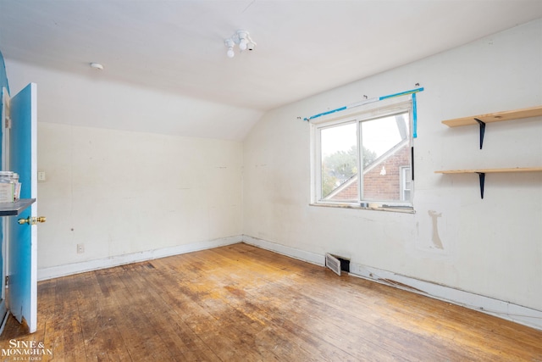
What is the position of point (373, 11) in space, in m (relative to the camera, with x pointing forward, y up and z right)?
(1.99, 1.29, 0.78)

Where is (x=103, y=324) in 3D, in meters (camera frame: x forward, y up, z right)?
(2.32, -1.27, -1.49)

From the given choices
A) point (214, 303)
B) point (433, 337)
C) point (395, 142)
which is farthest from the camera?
point (395, 142)

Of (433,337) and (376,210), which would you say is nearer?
(433,337)

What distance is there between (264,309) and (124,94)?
10.5ft

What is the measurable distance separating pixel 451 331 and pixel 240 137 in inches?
172

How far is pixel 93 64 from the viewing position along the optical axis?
2.73 m

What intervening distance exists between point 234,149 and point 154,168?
161 cm

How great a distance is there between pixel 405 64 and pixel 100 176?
14.1ft

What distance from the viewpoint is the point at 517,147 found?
2.26 m

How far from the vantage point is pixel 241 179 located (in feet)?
17.8

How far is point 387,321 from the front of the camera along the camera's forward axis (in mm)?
2297

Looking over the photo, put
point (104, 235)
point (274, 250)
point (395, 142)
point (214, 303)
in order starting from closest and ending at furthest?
point (214, 303) < point (395, 142) < point (104, 235) < point (274, 250)

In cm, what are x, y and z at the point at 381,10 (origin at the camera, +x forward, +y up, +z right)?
(198, 129, 84)

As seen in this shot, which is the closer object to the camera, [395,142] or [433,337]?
[433,337]

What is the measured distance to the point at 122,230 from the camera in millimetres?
4004

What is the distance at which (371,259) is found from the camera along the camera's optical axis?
3.28 m

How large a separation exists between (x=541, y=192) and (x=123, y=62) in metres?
4.06

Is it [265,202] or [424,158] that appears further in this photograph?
[265,202]

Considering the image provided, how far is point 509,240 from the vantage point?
231 centimetres

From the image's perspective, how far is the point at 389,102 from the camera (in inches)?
122

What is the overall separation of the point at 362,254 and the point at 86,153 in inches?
160

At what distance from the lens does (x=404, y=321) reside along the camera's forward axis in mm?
2291
